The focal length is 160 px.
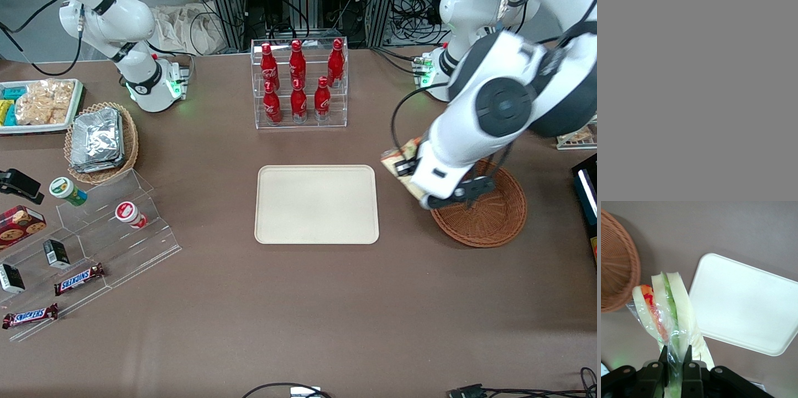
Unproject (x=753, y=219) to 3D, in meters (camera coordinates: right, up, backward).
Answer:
(0.139, 0.207, -0.423)

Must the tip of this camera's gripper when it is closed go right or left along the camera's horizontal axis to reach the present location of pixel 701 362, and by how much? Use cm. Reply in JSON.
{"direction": "right", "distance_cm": 2.3}

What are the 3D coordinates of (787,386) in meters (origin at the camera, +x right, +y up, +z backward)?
(0.350, -0.348, -0.648)

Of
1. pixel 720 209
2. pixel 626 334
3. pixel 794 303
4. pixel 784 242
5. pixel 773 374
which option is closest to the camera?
pixel 720 209

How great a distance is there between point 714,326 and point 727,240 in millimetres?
274

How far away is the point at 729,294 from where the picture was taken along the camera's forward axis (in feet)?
1.64

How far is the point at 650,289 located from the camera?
169 mm

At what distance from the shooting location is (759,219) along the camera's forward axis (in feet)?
1.39

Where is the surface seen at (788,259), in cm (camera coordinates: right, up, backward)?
(24.8, 11.3, -46.0)

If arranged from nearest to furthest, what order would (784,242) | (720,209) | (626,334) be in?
(720,209)
(784,242)
(626,334)

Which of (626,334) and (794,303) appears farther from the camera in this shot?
(626,334)

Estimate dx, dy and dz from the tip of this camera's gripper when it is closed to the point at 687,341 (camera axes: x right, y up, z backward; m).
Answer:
(0.010, 0.017, 0.019)

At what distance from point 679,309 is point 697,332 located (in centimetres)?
3.6

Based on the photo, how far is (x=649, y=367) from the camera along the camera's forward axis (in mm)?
112

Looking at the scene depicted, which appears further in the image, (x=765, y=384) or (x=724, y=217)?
(x=765, y=384)

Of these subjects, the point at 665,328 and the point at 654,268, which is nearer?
the point at 665,328

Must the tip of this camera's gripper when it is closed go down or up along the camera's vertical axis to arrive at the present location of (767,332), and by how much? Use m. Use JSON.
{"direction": "down", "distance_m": 0.056}

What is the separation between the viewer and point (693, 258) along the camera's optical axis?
0.46m

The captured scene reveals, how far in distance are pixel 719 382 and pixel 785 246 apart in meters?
0.46

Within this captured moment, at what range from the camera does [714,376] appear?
104mm

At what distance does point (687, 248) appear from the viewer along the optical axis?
1.474 feet

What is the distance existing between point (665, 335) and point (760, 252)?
1.323 feet

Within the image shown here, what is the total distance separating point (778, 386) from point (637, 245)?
0.73 m

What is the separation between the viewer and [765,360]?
1.963 ft

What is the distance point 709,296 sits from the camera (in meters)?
0.50

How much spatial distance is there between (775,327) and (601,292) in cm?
57.6

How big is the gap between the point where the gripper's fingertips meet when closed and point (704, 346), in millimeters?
37
